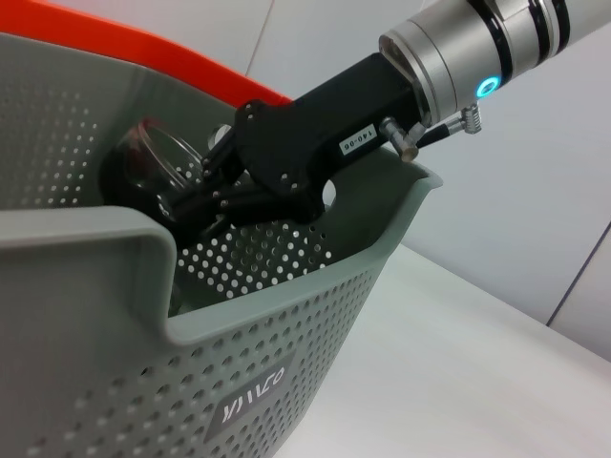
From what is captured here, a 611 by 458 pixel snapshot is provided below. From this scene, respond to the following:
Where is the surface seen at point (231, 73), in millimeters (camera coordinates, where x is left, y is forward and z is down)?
(51, 434, -119)

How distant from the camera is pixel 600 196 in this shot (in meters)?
0.824

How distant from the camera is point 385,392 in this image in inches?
19.20

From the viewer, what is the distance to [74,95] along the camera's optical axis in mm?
405

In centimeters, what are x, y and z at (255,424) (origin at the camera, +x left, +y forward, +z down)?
(2.1, 27.4, 9.0)

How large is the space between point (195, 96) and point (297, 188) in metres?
0.183

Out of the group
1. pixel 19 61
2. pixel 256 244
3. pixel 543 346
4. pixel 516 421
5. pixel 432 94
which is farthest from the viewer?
pixel 543 346

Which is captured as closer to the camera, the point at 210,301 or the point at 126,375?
the point at 126,375

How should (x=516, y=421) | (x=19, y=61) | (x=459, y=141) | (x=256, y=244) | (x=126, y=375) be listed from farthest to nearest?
(x=459, y=141), (x=516, y=421), (x=256, y=244), (x=19, y=61), (x=126, y=375)

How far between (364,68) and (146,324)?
0.697 ft

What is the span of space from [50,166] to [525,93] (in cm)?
68.1

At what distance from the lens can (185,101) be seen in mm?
446

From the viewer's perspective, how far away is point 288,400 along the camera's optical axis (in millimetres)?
307

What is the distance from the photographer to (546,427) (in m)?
0.551

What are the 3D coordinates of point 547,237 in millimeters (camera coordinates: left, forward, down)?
(-364, 861, 6)

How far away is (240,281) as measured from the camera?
44.7 cm

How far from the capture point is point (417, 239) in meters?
0.947

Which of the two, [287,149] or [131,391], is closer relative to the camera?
[131,391]

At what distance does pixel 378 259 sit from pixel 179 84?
24.1 cm

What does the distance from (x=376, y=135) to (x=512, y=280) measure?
2.163ft

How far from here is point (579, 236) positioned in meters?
0.842

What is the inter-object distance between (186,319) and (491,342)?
0.600 metres

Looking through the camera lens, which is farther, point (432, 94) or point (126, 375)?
point (432, 94)
